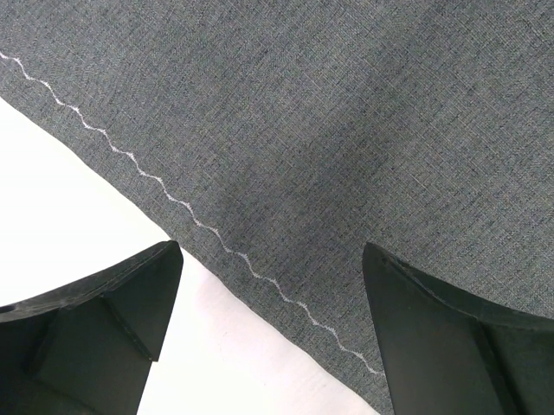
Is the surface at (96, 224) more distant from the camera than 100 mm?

yes

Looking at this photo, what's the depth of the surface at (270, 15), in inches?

About 7.0 in.

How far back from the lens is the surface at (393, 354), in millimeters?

The depth is 105 mm.

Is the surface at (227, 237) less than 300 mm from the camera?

yes

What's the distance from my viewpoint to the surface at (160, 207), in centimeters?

20.2 cm.

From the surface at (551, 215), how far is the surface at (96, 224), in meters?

Straight line: 0.260 m.

